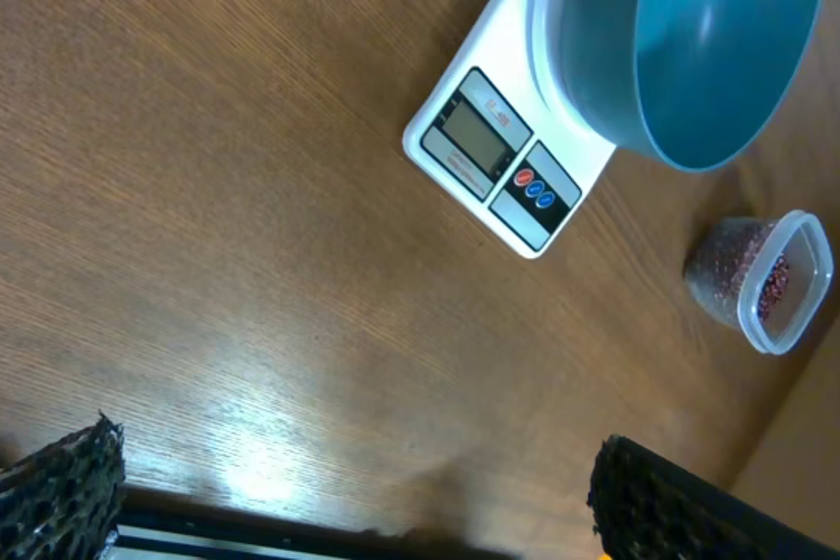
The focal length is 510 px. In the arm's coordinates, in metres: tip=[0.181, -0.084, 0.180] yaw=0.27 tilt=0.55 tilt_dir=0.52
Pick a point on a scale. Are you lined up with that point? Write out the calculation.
Scale: pixel (501, 142)
Going straight down, the gripper lands at: (167, 238)
Offset right in the picture ≈ 0.201 m
Offset up in the picture ≈ 0.044 m
Picture right, in the arm's axes = (cos(yaw), sin(yaw)) = (cos(0.27), sin(0.27)) = (0.964, 0.267)
Picture up, in the arm's axes = (-sin(yaw), cos(yaw)) = (-0.267, 0.964)
Move = offset right × picture right + offset up × picture up = 0.201 × (0.964, 0.267) + 0.044 × (-0.267, 0.964) = (0.182, 0.096) m
Target = tip + move = (0.181, -0.084) + (0.182, 0.096) = (0.363, 0.012) m
Length of the move = √(0.182² + 0.096²) = 0.206 m
Lined up (within 0.02 m)? 0.206 ≥ 0.02, so no
